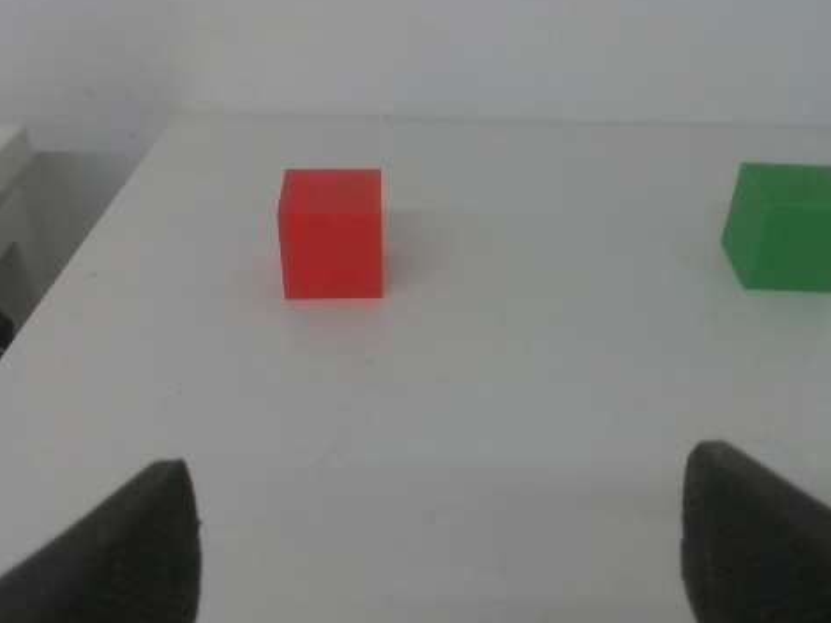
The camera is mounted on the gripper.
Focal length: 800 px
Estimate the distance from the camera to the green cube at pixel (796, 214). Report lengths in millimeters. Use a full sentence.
The range from the camera to the green cube at pixel (796, 214) is 396mm.
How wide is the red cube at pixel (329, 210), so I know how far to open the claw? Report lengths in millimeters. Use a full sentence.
The real-world width of the red cube at pixel (329, 210) is close to 48mm.
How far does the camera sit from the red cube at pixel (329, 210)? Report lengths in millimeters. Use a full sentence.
The camera sees the red cube at pixel (329, 210) at a depth of 385mm.
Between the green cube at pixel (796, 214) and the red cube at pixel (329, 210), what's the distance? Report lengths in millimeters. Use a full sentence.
The red cube at pixel (329, 210) lies at a distance from the green cube at pixel (796, 214) of about 230mm.
